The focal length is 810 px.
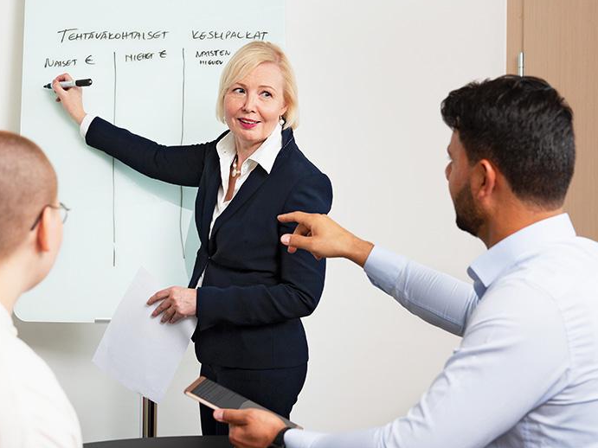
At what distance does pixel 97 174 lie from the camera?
2480 millimetres

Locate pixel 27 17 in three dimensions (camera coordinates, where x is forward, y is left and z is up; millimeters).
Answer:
(2491, 847, 644)

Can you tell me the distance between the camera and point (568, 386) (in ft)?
3.94

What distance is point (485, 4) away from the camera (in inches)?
134

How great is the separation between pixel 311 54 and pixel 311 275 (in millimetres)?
1389

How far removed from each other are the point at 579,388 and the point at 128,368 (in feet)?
3.95

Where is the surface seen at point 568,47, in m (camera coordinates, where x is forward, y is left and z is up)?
(3.00, -0.97, 0.64)

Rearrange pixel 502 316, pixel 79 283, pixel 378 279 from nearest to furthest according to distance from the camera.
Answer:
pixel 502 316
pixel 378 279
pixel 79 283

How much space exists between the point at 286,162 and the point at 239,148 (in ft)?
0.55

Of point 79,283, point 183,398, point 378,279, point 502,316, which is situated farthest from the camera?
point 183,398

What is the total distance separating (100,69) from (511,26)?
1.76 meters

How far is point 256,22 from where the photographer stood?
2.53 m

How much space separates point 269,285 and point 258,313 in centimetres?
10

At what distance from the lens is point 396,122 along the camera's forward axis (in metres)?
3.31

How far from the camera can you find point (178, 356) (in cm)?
208

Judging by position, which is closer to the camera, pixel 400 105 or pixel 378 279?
pixel 378 279

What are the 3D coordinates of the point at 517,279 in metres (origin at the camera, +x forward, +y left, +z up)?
(1.23, -0.32, -0.08)

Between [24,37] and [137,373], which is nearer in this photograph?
[137,373]

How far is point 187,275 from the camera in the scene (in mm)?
2515

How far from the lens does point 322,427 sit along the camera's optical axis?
3.24m

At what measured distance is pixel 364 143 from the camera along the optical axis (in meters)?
3.25

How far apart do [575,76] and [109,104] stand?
1.64 m

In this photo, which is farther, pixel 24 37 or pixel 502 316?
pixel 24 37
